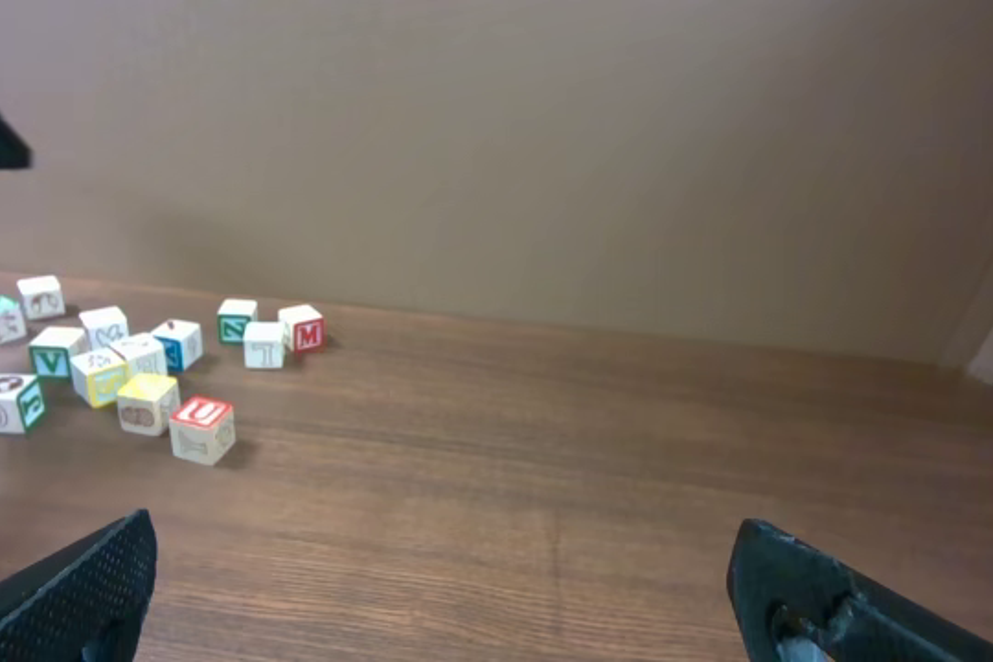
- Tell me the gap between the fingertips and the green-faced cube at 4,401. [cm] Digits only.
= 40.7
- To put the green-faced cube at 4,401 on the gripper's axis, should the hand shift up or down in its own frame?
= down
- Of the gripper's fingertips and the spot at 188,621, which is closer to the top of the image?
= the gripper's fingertips
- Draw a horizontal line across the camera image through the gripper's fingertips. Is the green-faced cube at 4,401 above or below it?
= above
